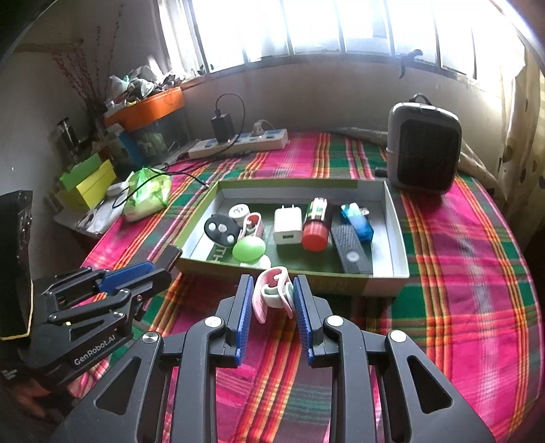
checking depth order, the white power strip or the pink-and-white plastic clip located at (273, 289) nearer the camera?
The pink-and-white plastic clip
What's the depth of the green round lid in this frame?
20 cm
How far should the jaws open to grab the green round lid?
3 cm
